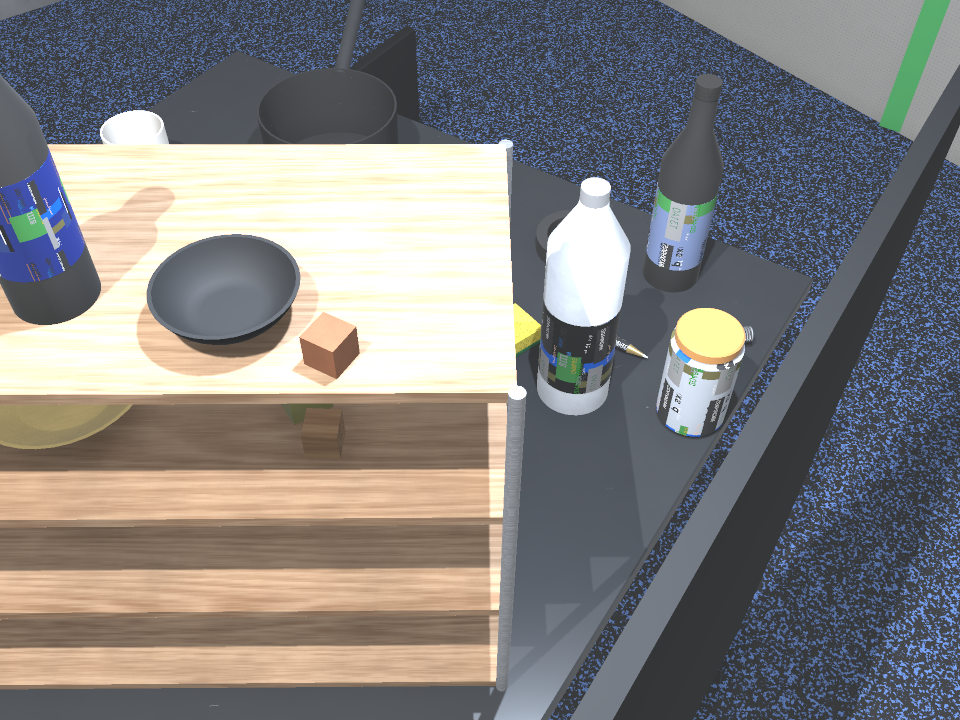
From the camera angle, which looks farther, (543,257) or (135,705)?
(543,257)

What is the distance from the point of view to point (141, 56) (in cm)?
344.6

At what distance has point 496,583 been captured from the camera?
862mm

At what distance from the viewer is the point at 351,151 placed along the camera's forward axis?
796 mm

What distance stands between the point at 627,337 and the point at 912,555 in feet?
4.03

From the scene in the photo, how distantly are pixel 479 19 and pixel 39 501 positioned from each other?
320.3cm

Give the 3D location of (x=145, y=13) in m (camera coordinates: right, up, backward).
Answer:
(-1.237, 1.281, -3.641)

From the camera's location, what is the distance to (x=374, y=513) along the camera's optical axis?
2.423 ft

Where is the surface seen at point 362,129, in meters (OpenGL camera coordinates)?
(-0.185, 0.362, -1.548)

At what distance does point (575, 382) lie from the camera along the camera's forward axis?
1.14 meters

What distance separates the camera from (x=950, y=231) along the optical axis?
9.346 ft

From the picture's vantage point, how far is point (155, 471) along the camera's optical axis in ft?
2.50

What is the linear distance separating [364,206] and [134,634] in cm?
52.4

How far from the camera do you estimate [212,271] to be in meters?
0.69

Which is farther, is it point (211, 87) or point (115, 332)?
point (211, 87)

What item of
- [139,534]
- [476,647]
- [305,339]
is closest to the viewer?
[305,339]

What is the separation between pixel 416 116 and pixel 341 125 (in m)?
1.24

